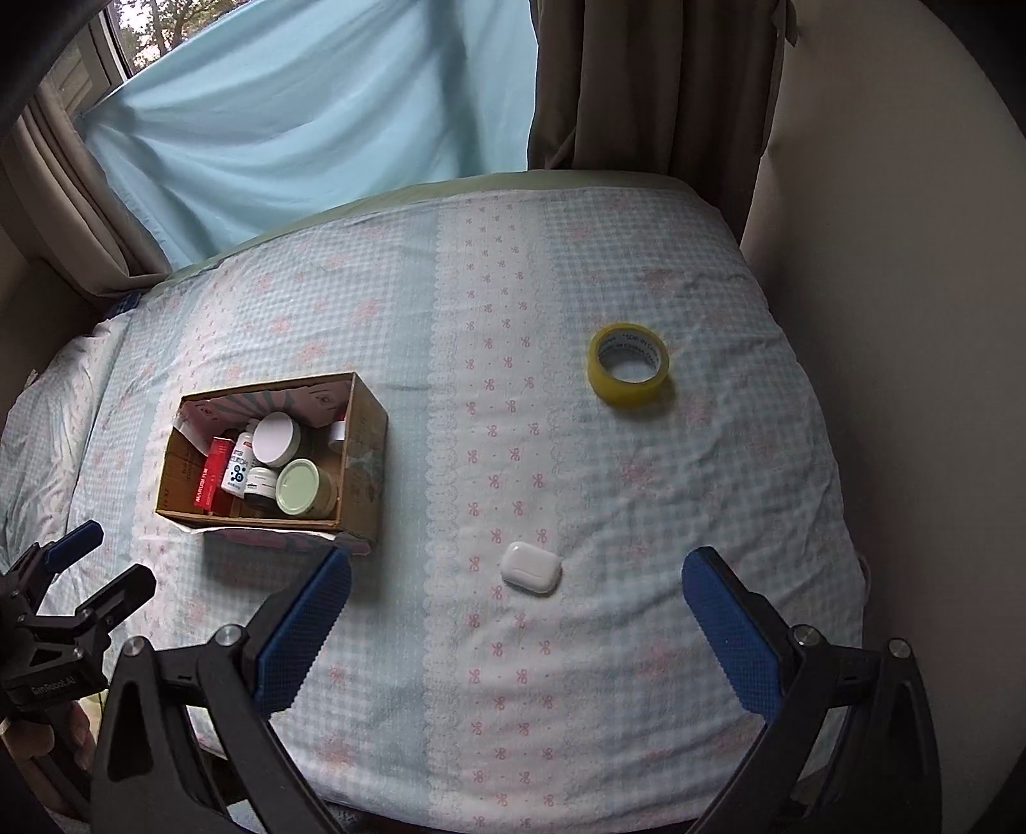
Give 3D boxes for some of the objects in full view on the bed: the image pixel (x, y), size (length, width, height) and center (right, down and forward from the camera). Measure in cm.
1. cardboard box: [345, 425]; [36.4, 18.8, 8.8]; [-32.8, 5.8, 40.5] cm
2. yellow tape roll: [620, 339]; [9.8, 9.2, 3.3]; [13.3, -6.1, 44.4] cm

